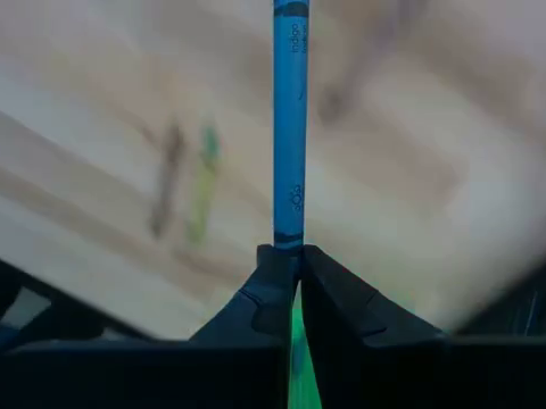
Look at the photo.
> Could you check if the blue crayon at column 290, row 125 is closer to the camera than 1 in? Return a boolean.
false
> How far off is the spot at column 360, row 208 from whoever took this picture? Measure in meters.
0.255 m or so.
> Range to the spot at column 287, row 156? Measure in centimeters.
Somewhere near 8.9 cm.
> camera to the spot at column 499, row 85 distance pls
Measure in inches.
Roughly 8.1 in from the viewpoint.
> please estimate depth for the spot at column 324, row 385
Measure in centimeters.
Its depth is about 8.0 cm.
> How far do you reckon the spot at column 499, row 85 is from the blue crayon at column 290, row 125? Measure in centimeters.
That's roughly 17.7 cm.
